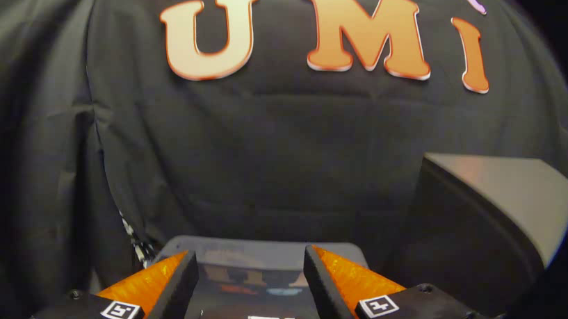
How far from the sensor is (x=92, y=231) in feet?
1.397

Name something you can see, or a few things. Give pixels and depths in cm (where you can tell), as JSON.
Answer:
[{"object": "black cloth wall", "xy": [258, 148], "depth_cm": 43.8}, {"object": "washing machine", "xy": [254, 311]}]

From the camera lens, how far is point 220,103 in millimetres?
407

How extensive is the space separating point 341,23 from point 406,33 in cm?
15.9

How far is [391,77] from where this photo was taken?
1.290ft

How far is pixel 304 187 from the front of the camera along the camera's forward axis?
18.35 inches

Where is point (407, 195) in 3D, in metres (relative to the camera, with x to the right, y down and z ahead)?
(0.301, 0.097, 0.472)

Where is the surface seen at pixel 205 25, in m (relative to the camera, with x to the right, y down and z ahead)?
(-0.146, -0.314, 0.354)

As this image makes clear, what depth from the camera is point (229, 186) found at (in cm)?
46.6

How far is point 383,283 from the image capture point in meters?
0.091

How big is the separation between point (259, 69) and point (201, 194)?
0.330m

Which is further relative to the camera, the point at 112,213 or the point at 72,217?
the point at 112,213

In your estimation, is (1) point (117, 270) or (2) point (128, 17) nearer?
(2) point (128, 17)

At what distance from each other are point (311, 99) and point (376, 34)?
0.228 m

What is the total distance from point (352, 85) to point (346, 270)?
38.4 cm

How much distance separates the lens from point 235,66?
384 millimetres

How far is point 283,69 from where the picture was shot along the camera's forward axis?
1.285 ft
